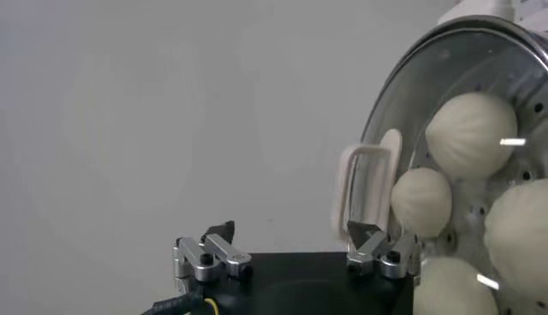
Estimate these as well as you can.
Would you say point (479, 97) sits under 400 mm away from the camera? True or false?
true
For this image, is the camera closer to point (126, 124) or not, when compared with point (479, 84)? True or false?
false
how far away is point (80, 276) from the camera in this shot
~543 mm
Distance of point (465, 133) from the lens?
~235 mm
